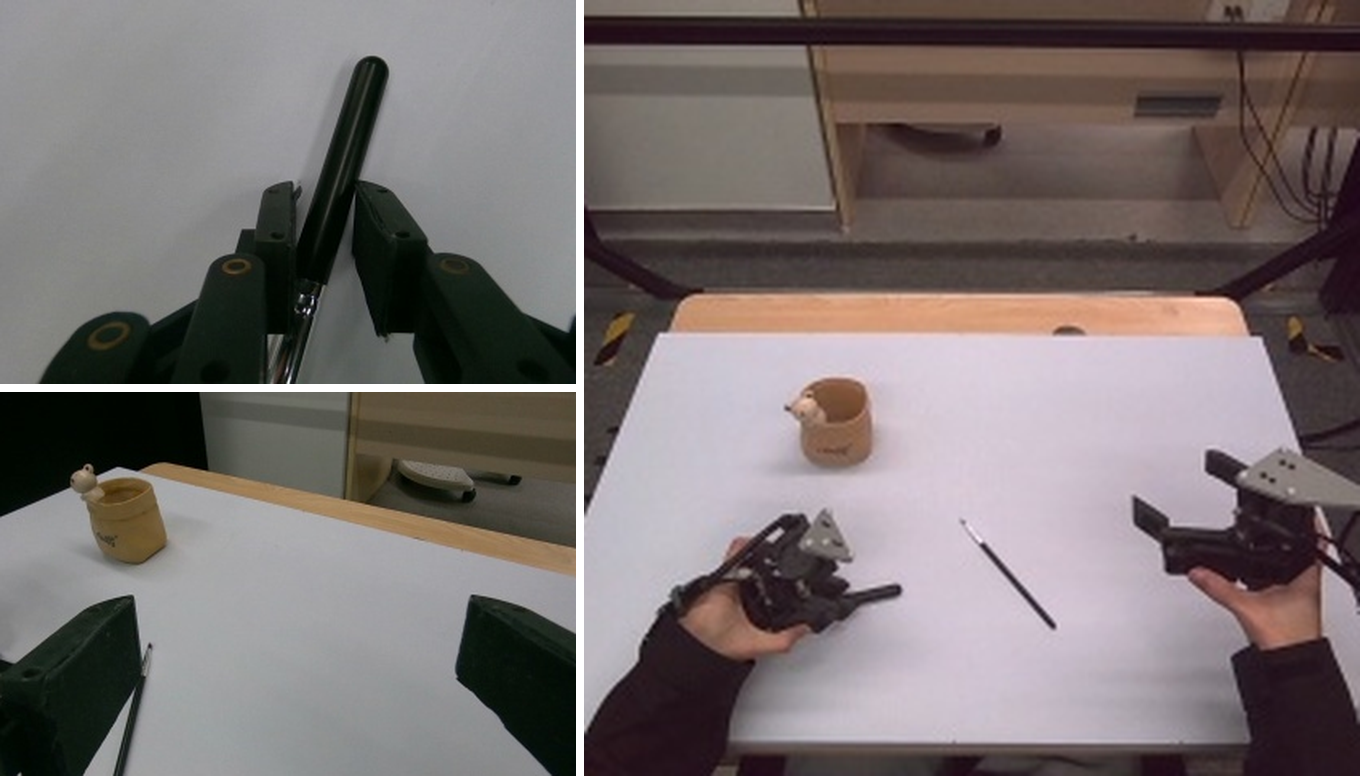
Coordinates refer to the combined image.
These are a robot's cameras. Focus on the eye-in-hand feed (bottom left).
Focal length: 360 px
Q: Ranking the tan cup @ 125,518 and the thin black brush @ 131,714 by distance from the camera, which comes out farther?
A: The tan cup
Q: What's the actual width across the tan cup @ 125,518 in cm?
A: 7.8 cm
